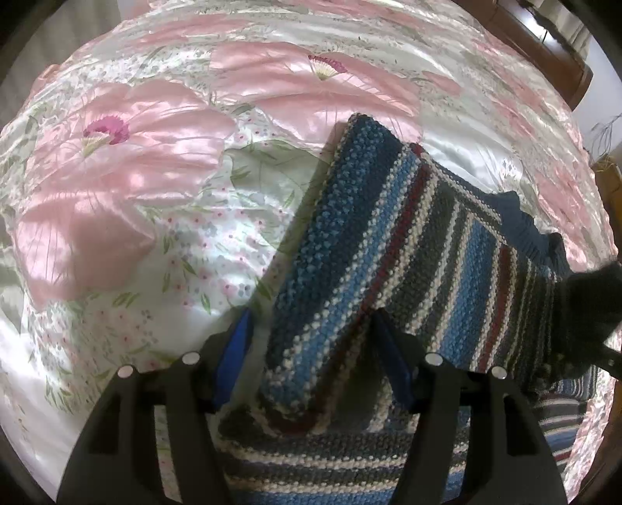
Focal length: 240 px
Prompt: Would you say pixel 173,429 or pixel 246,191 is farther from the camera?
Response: pixel 246,191

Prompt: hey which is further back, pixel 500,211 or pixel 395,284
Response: pixel 500,211

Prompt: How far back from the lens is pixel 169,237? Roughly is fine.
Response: 105mm

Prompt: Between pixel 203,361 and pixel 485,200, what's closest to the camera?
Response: pixel 203,361

